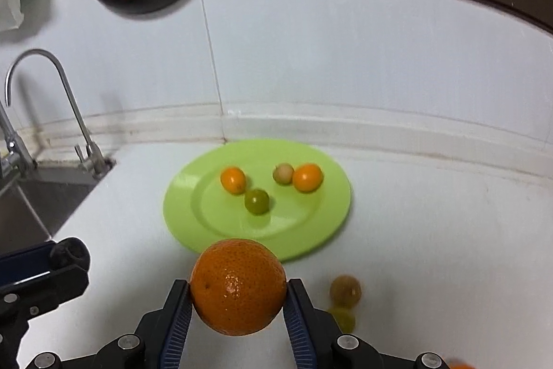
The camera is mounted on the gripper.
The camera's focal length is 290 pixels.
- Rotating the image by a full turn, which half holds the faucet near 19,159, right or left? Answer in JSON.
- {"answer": "left"}
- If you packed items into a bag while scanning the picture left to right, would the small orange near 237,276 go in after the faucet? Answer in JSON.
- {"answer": "yes"}
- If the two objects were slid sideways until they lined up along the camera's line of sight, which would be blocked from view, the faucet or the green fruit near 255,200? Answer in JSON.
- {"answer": "the faucet"}
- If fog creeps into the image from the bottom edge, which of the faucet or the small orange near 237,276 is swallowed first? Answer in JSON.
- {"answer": "the small orange"}
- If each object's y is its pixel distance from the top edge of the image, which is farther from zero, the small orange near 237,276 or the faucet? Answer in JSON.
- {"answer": "the small orange"}
